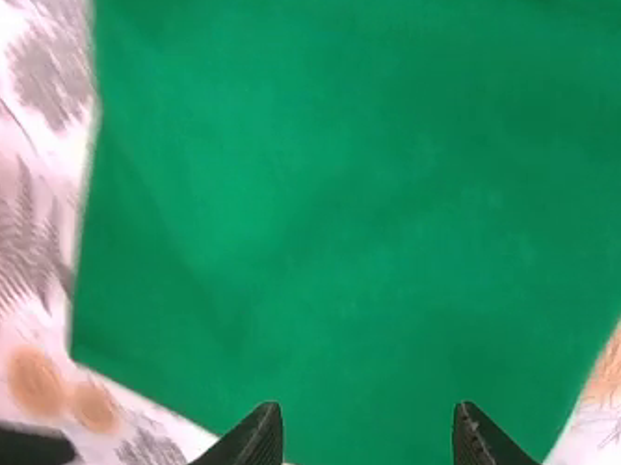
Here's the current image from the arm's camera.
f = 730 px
measured fingertip distance to the green cloth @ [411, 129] (mm): 148
